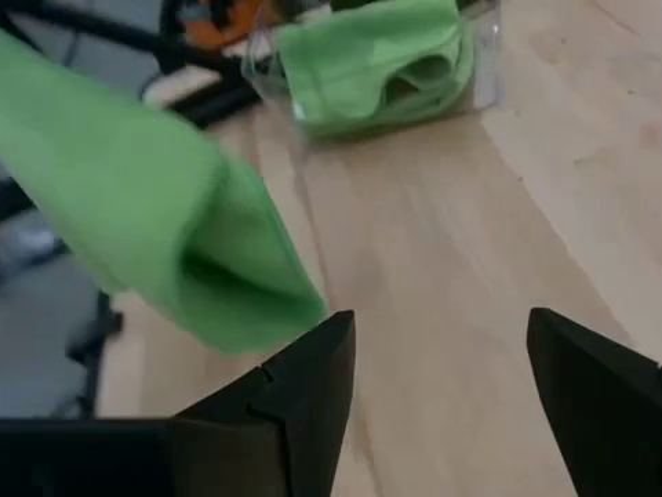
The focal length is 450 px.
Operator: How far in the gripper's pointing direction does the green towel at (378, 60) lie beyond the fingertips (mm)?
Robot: ~377 millimeters
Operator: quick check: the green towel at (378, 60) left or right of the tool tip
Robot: left
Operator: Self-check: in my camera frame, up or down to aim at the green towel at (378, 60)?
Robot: up
